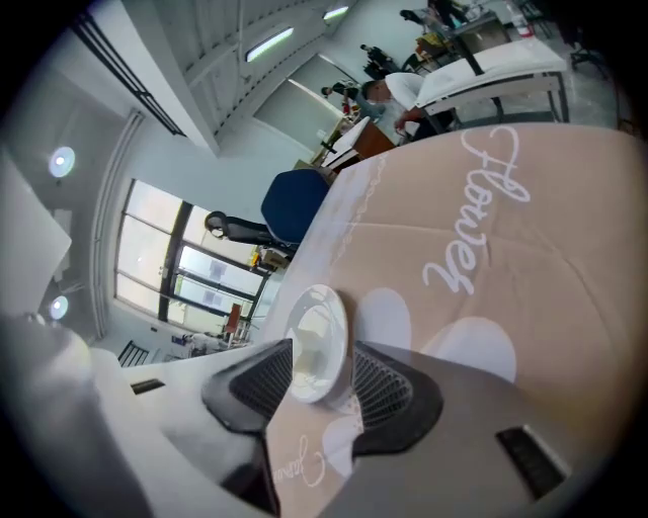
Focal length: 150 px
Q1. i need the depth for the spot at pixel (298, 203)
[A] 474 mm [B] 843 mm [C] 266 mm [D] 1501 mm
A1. B

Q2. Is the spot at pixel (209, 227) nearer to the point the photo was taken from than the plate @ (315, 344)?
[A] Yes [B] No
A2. B

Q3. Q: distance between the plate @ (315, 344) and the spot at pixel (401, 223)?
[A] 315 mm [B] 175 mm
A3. B

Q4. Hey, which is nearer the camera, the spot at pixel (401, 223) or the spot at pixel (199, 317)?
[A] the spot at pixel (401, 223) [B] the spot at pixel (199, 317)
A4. A

